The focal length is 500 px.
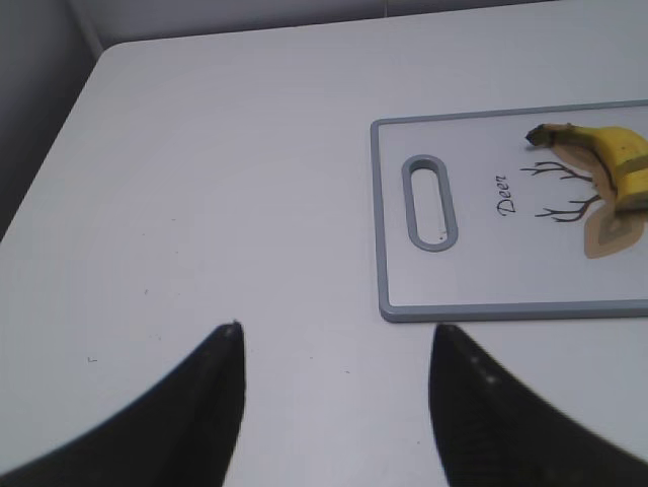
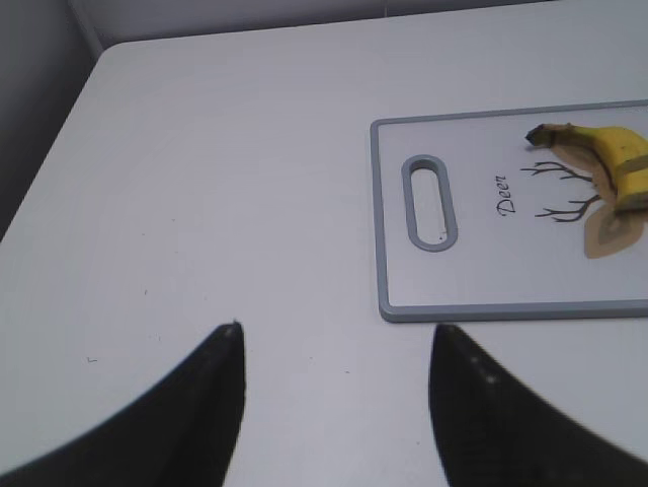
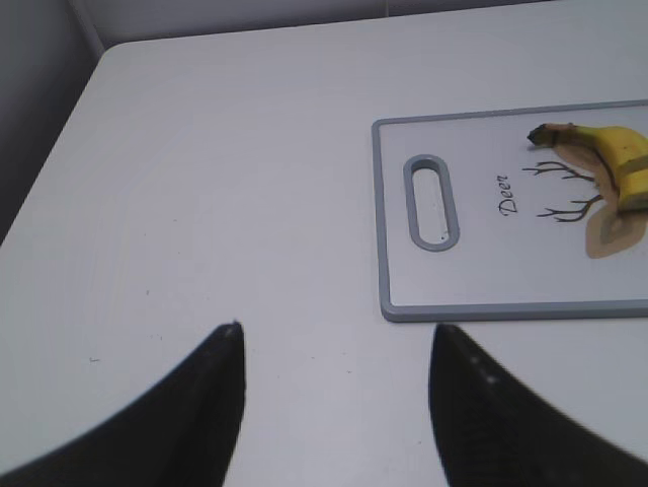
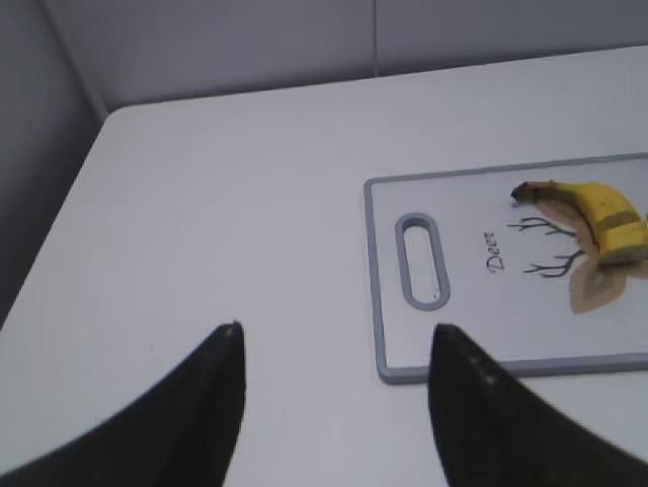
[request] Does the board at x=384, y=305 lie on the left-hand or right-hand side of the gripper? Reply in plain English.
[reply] Easy: right.
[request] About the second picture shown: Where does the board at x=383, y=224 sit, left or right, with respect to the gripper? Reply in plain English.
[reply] Easy: right.
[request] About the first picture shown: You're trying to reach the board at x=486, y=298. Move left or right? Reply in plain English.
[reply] Looks like right.
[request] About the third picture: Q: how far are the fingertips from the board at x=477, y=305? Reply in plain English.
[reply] The fingertips are 26.6 cm from the board at x=477, y=305.
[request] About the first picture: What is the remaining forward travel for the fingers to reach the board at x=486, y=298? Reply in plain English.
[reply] I'd say 22.4 cm.
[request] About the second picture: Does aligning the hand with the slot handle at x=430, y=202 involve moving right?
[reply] yes
